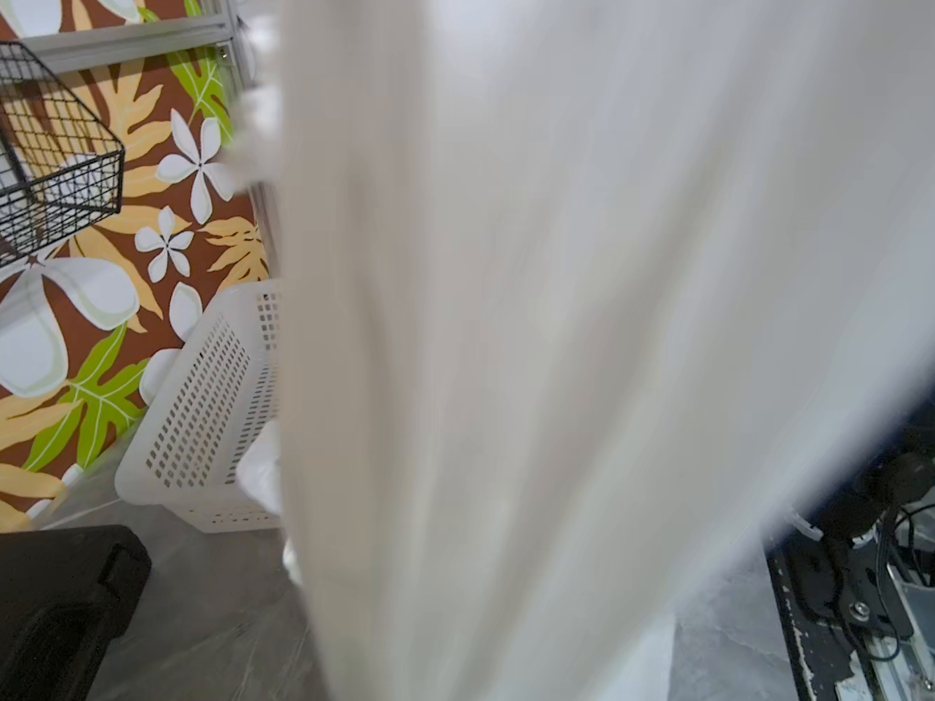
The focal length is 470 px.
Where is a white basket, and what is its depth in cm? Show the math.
Location: (211, 408)
Endpoints: (196, 324), (197, 528)
Apparent span = √((197 - 196)² + (528 - 324)²) = 204 px
Physical span ≈ 23.4 cm
Depth = focal length · physical span / apparent span = 470 · 23.4 / 204 = 53.9 cm
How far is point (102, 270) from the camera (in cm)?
57.5
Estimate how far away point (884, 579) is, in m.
0.394
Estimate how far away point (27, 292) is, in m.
0.500
